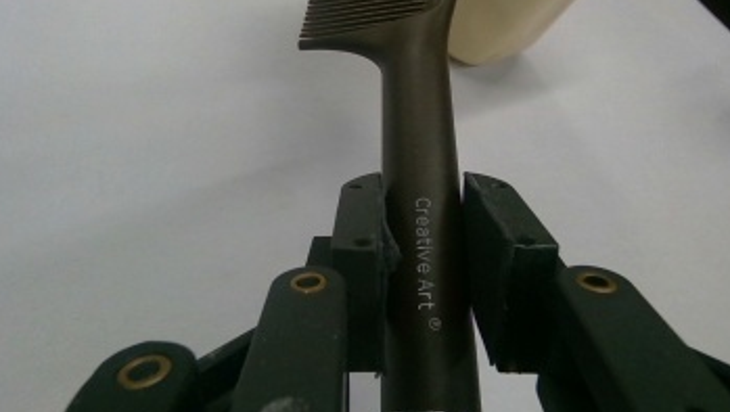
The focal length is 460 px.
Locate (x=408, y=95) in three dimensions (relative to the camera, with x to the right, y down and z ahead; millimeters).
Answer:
(10, -26, 107)

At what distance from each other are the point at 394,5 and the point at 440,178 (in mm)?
67

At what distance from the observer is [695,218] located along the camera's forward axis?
0.279m

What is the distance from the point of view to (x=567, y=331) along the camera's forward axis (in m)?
0.066

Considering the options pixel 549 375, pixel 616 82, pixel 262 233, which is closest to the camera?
pixel 549 375

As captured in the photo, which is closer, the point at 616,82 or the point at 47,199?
the point at 47,199

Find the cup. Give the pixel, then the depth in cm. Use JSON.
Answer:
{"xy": [517, 9], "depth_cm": 21.9}

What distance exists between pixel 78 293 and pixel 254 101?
0.316ft

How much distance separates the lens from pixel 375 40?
0.127m

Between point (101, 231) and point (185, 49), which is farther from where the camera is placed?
point (185, 49)

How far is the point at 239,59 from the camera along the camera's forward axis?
197mm

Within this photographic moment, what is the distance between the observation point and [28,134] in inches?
5.73

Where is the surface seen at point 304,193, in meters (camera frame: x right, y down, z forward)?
(-0.023, -0.005, 0.175)

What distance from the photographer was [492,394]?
164 mm

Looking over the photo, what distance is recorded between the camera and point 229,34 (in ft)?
0.661

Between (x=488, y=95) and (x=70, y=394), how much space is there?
23.1cm

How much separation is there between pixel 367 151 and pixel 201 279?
0.292 feet

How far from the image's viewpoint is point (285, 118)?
19.1cm
